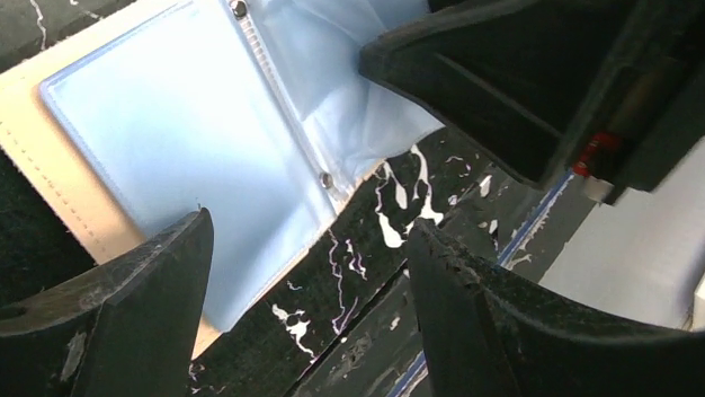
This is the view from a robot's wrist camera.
Question: Would the card holder at (x=221, y=113) remain out ahead of the end effector after it moves 1 cm forward? Reply YES or NO.
Answer: YES.

Question: For the next grasp on the card holder at (x=221, y=113), shift left or shift right? Tell me briefly.
Answer: Easy: left.

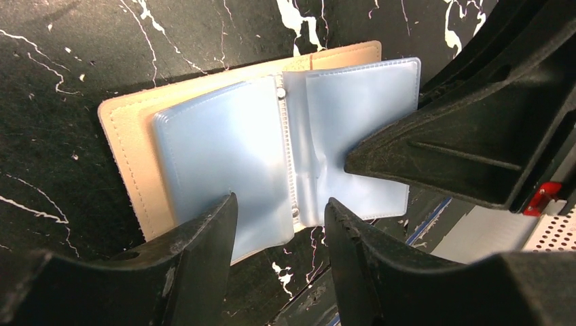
Question: For the next grasp on the card holder at (x=255, y=140), shift left or shift right? Tell me briefly.
Answer: Easy: left.

